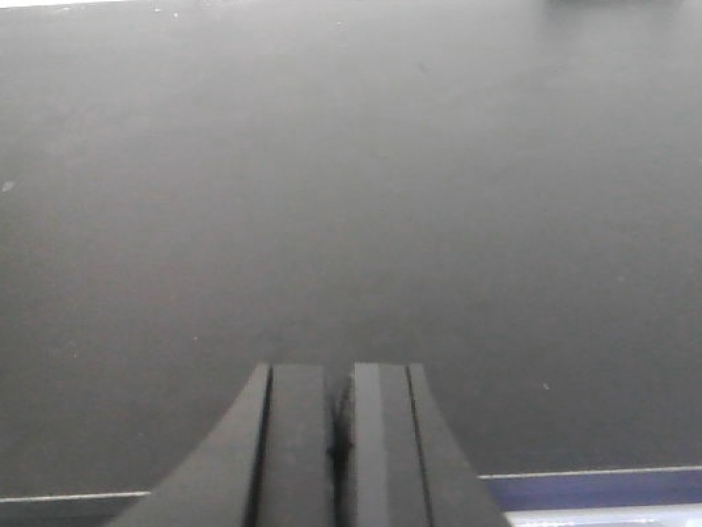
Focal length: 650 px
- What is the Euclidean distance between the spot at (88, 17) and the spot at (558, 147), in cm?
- 66.3 centimetres
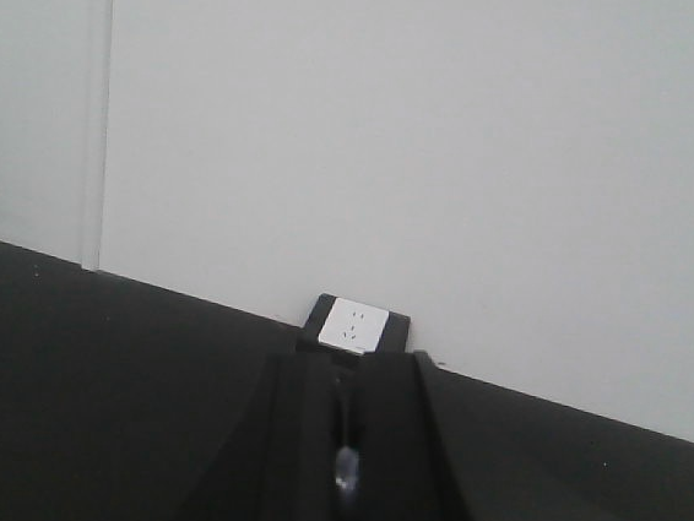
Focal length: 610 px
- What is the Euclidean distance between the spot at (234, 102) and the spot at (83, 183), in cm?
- 32.3 centimetres
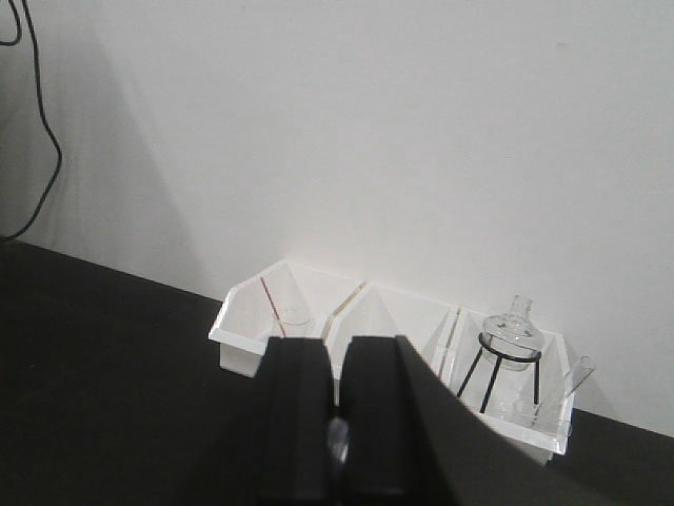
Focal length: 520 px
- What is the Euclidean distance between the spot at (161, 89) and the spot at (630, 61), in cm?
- 73.6 centimetres
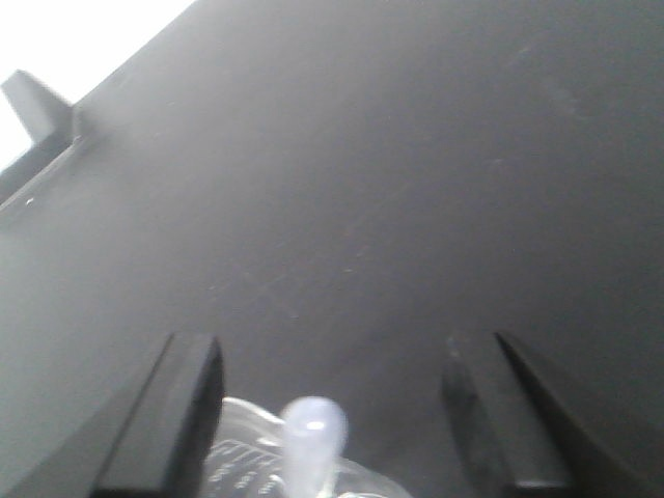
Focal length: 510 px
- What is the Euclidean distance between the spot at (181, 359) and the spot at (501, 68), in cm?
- 25.4 centimetres
